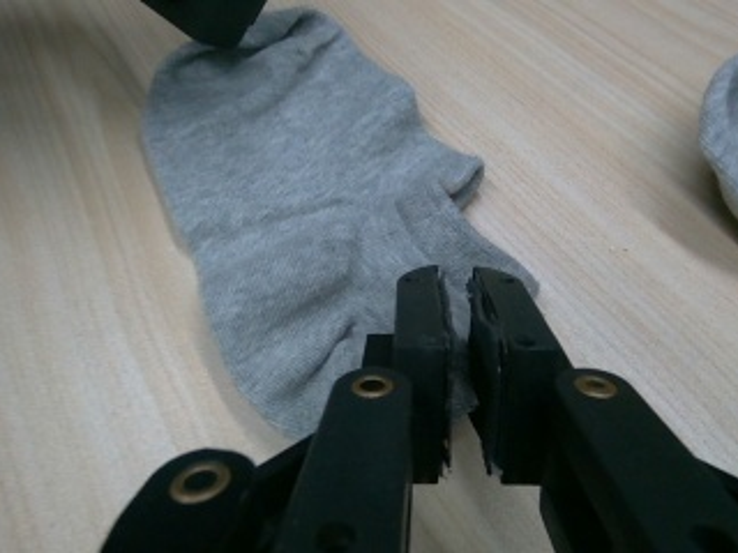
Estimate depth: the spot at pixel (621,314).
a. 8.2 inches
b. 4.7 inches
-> b. 4.7 inches
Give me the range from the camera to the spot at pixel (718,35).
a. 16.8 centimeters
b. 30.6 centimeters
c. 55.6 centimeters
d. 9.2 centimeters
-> a. 16.8 centimeters
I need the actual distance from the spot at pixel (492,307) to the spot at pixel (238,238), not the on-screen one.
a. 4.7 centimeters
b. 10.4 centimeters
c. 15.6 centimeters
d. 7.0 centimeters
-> d. 7.0 centimeters
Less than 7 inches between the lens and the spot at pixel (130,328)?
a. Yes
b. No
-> a. Yes
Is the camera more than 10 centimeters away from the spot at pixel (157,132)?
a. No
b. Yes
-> b. Yes
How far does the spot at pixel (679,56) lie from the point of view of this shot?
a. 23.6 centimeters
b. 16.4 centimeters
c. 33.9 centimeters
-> b. 16.4 centimeters
